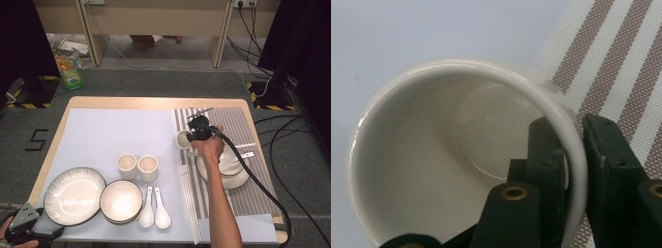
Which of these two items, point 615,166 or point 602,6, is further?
point 602,6

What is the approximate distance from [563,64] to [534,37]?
27 millimetres

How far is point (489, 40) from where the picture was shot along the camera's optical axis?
202 millimetres

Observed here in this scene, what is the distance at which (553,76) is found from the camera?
0.189m

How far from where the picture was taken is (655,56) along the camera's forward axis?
186mm

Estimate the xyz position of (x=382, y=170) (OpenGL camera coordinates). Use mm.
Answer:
(-37, -15, -112)

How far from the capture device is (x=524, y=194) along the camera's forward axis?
6.9 centimetres

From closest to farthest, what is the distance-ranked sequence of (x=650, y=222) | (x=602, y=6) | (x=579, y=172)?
(x=650, y=222)
(x=579, y=172)
(x=602, y=6)

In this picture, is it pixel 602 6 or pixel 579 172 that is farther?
pixel 602 6

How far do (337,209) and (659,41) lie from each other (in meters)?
0.210

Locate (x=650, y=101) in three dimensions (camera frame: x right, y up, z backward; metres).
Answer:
(0.091, 0.013, -0.177)

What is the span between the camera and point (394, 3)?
0.720ft

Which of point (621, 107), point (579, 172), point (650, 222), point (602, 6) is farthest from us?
point (602, 6)

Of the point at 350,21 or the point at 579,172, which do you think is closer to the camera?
the point at 579,172

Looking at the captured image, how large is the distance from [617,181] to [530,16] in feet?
0.516

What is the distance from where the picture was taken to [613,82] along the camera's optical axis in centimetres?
18.3

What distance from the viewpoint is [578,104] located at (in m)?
0.182

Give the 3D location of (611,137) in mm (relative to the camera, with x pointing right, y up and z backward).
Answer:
(32, -4, -85)

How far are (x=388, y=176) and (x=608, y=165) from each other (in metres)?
0.076

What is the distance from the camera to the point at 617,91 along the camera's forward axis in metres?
0.181

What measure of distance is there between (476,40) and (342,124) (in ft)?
0.303

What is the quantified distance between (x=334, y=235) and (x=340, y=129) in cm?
5.8

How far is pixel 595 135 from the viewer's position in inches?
3.45
